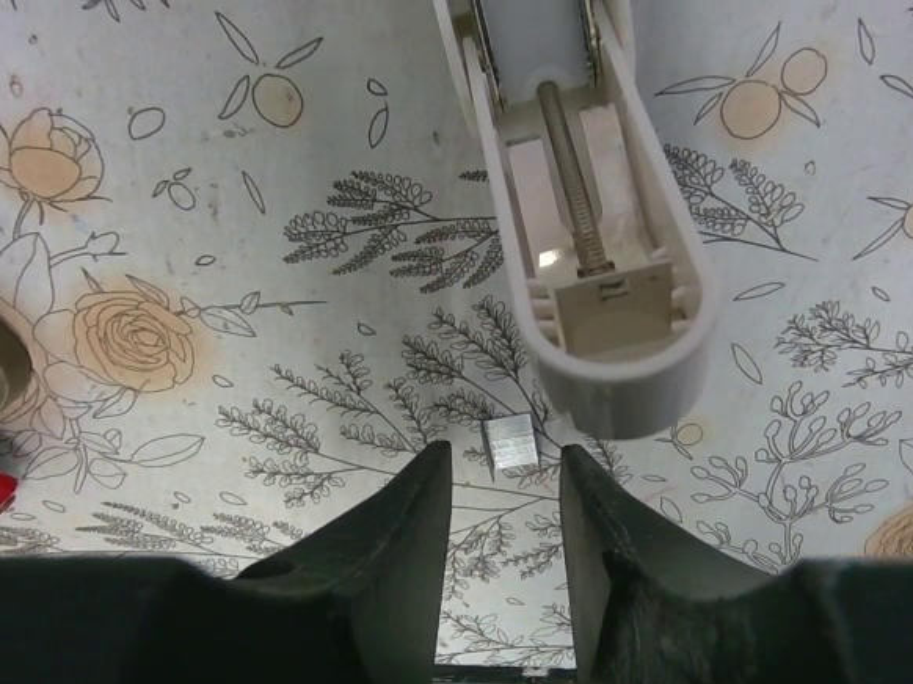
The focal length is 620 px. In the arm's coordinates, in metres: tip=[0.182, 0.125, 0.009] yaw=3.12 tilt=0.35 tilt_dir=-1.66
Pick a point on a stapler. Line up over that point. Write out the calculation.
Stapler: pixel (607, 265)
Going straight down, the gripper lands at: (504, 444)
Offset right in the image ≈ 0.013 m
Offset up in the image ≈ 0.066 m
Image right, in the arm's axes = (cos(yaw), sin(yaw)) = (cos(3.12), sin(3.12)) = (-1.000, 0.022)
Image up, in the arm's axes = (-sin(yaw), cos(yaw)) = (-0.022, -1.000)
Move = offset right × image right + offset up × image up = 0.013 × (-1.000, 0.022) + 0.066 × (-0.022, -1.000) = (-0.014, -0.066) m
Goal = tip + move = (0.182, 0.125) + (-0.014, -0.066) = (0.168, 0.059) m
Length of the move = √((-0.014)² + (-0.066)²) = 0.067 m
Lined up already (within 0.02 m)? 0.067 ≥ 0.02, so no
